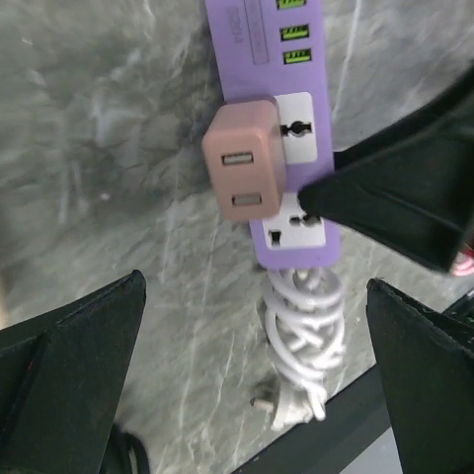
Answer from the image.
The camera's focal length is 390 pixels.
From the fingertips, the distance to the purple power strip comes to 11 cm.
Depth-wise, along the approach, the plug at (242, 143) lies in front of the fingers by 4 cm.
